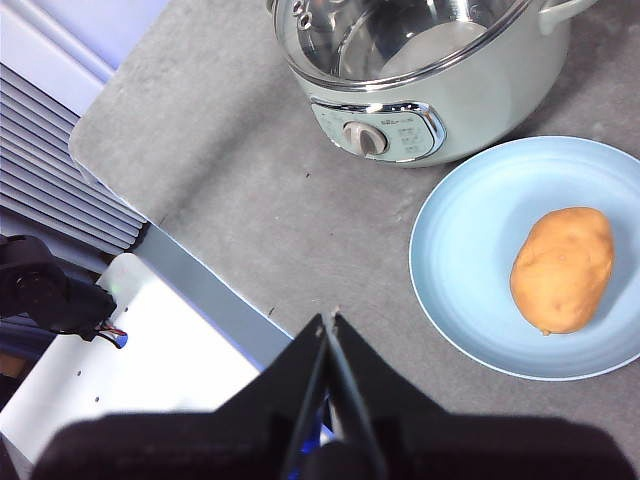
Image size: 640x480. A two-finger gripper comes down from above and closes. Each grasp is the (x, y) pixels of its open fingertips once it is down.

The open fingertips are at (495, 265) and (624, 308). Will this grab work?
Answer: Yes

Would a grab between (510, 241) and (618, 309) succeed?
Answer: Yes

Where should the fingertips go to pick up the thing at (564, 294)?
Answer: [[507, 251], [623, 295]]

